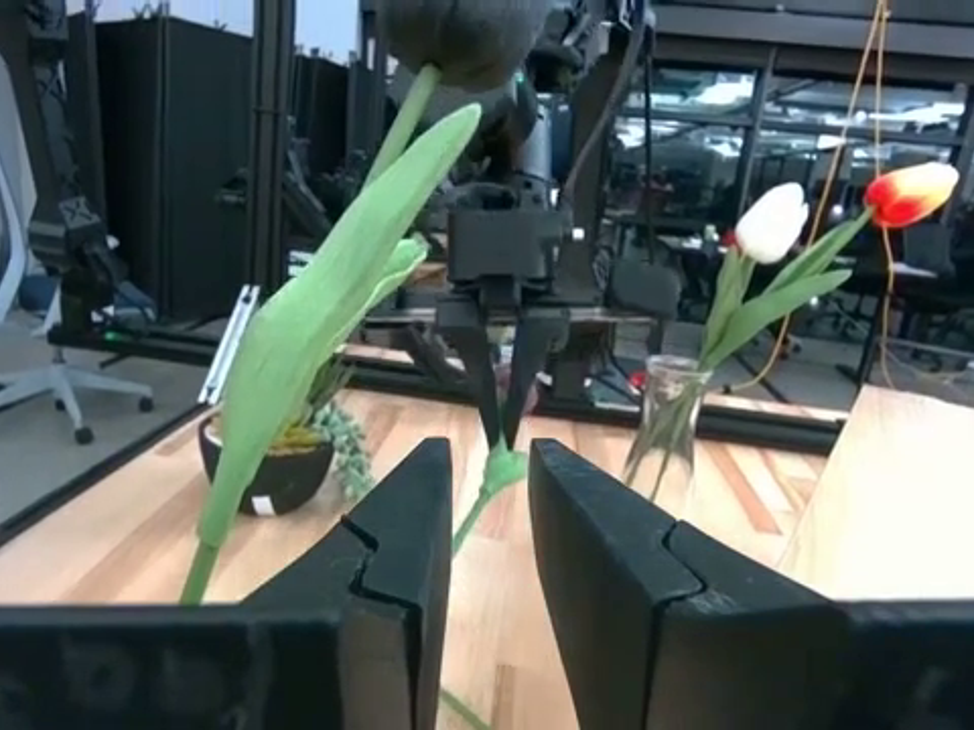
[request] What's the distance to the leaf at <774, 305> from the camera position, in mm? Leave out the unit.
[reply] 411
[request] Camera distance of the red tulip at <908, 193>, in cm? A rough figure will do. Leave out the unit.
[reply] 38
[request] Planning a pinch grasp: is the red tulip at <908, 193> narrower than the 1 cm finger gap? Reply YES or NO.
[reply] NO
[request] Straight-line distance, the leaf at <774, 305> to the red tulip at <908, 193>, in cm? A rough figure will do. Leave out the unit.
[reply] 9
